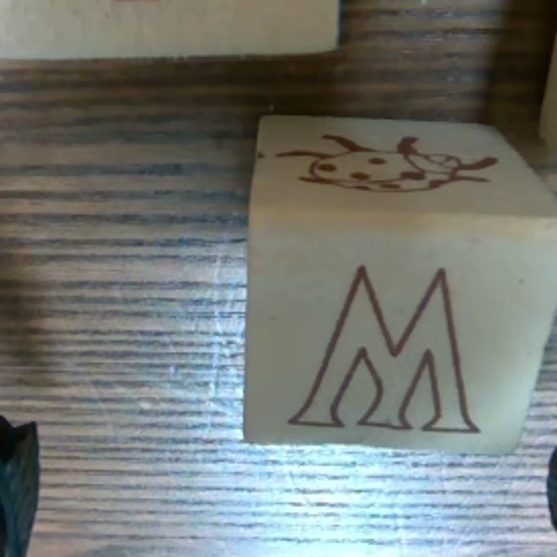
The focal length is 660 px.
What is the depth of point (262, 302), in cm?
6.6
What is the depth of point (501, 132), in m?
0.09
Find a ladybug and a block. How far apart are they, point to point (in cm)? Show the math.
Ladybug: pixel (404, 171), depth ≈ 7.1 cm
Block: pixel (414, 229), depth ≈ 6.2 cm
Gap across the image ≈ 0.6 cm
Depth gap = 7.1 - 6.2 = 0.9 cm
Distance = sqrt(gap across the image^2 + depth gap^2) = sqrt(0.6^2 + 0.9^2) = 1.1 cm
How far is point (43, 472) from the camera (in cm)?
11.9
